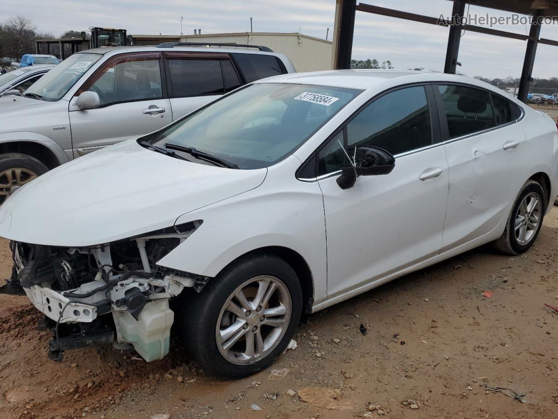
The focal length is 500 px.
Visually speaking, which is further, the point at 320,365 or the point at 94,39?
the point at 94,39

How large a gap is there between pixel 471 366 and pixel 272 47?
2856cm

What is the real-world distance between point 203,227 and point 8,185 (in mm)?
3879

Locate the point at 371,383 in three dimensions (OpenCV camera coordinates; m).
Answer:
(0.56, 1.04, 2.98)

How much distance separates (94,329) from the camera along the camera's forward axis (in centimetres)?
266

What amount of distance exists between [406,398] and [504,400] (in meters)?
0.57

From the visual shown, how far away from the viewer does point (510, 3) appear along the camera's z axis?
514 inches

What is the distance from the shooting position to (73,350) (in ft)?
10.5

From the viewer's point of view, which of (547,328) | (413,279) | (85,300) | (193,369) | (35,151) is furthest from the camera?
(35,151)

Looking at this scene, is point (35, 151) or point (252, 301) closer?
point (252, 301)

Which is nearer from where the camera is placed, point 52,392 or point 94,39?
point 52,392

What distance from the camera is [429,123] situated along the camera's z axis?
3.80 m

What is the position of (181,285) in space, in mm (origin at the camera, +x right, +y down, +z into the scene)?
(-505, 393, 2594)

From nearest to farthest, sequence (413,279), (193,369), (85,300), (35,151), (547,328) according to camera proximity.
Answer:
(85,300) → (193,369) → (547,328) → (413,279) → (35,151)

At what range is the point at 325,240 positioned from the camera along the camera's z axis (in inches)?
122

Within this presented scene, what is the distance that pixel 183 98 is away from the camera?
6.45 metres

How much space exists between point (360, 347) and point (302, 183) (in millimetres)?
1204

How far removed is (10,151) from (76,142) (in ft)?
2.30

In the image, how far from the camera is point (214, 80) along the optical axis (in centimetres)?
675

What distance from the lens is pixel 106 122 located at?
19.4 ft

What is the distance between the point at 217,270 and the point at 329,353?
1.11 metres

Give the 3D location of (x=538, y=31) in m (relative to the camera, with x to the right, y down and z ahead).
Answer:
(7.58, -5.18, 14.64)

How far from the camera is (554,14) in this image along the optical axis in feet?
47.6
